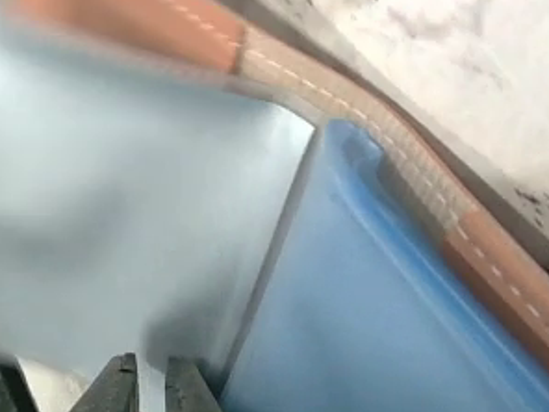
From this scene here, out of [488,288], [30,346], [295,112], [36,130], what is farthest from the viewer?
[30,346]

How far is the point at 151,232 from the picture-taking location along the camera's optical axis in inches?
5.32

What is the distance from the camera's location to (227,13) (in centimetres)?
11.5

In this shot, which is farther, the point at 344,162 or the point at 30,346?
the point at 30,346

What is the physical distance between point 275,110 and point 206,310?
0.136 feet

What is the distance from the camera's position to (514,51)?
0.09 m

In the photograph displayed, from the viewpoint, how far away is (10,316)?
16.6 cm

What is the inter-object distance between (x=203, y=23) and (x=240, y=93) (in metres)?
0.01

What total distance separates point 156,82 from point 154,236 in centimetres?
3.0

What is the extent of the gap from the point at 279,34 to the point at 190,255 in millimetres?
41

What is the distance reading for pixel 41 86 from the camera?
0.439 ft

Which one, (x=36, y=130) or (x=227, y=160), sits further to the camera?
(x=36, y=130)

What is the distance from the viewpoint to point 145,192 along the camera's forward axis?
132 mm

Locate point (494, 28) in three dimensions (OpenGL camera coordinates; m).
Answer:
(0.024, 0.020, -0.087)

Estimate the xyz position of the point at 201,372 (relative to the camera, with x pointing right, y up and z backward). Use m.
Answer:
(-0.014, -0.031, -0.133)

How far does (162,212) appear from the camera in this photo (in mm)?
131

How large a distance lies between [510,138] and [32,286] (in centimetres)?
11.1

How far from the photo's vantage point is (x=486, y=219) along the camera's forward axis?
87 mm

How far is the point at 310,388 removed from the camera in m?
0.11

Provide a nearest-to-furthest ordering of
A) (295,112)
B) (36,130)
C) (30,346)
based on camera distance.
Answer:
(295,112) → (36,130) → (30,346)

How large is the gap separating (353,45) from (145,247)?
56 mm

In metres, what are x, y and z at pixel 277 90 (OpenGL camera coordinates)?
(0.000, 0.017, -0.111)

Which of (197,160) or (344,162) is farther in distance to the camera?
(197,160)
